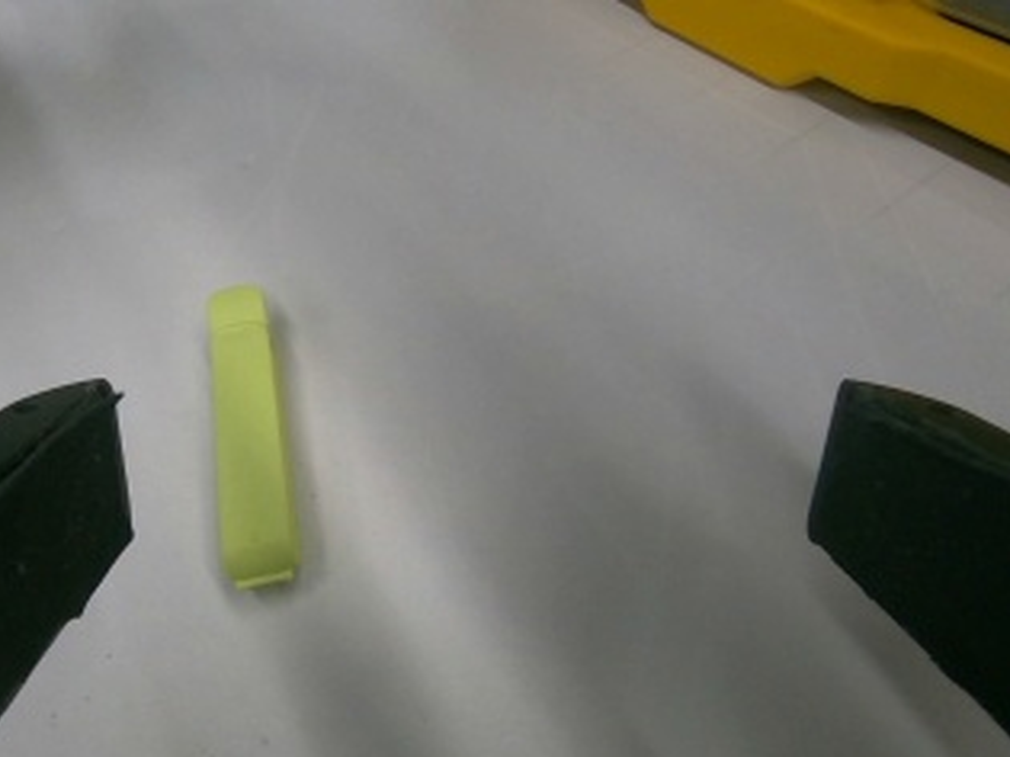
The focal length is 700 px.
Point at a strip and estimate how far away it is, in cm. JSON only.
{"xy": [254, 460], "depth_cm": 13.6}
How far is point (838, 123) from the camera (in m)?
0.183
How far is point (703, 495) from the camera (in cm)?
13.3
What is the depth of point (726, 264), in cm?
16.2
